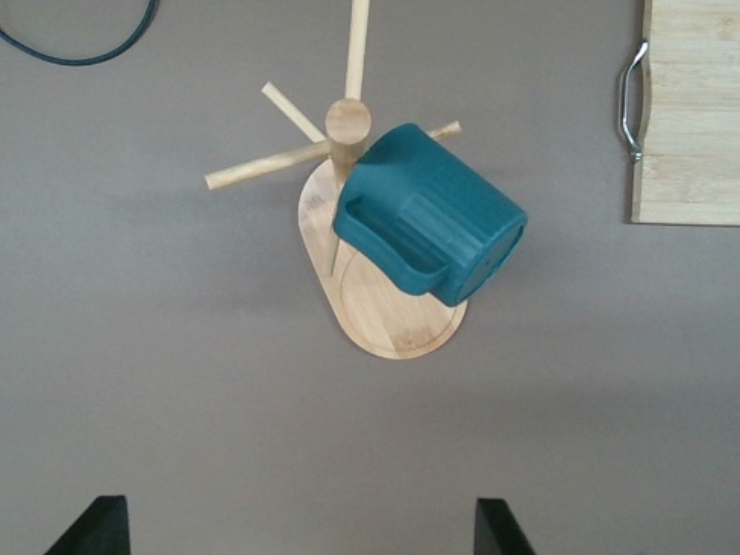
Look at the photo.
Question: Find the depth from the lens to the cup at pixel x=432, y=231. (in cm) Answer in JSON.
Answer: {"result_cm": 34}

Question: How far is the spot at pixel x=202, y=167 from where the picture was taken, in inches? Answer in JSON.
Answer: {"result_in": 23}

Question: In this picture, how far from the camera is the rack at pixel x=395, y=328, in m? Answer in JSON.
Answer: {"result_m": 0.60}

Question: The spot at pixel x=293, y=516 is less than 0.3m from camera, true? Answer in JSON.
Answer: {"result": false}

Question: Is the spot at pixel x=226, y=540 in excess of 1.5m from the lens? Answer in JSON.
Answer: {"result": false}

